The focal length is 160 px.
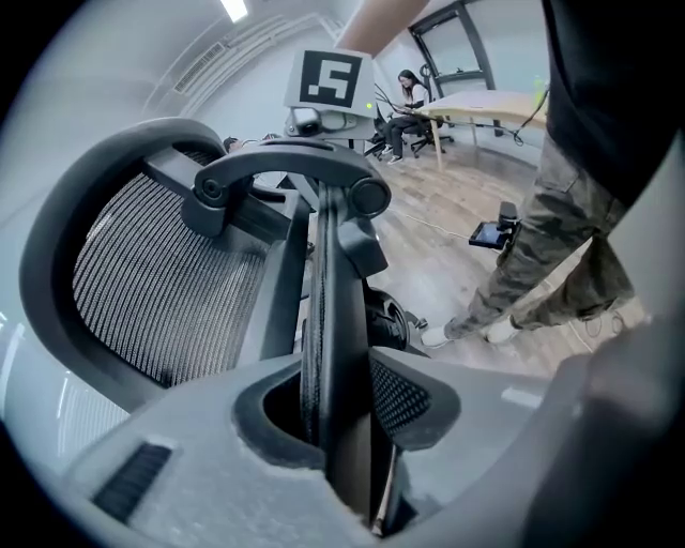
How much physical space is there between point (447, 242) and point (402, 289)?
505mm

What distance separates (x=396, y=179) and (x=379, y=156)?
1.03 m

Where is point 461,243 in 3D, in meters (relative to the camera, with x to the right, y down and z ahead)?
(0.868, -0.209, 1.016)

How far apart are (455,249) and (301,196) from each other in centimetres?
119.4

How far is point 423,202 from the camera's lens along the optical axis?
1406mm

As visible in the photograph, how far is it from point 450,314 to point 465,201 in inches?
39.85

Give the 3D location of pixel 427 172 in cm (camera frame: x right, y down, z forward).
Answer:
(99.4, -117.2, 159.7)

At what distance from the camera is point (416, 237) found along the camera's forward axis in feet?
4.14

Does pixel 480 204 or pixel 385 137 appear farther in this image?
pixel 385 137

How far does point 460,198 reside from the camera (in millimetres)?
1189

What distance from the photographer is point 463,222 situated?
1076 mm

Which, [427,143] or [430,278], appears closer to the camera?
[430,278]

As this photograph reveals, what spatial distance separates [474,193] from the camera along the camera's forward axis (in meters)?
1.13

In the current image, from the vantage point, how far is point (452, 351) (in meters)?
0.75

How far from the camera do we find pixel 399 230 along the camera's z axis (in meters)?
1.40

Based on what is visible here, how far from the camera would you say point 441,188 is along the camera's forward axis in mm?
1365

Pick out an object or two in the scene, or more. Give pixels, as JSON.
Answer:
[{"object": "chair", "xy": [161, 268]}]
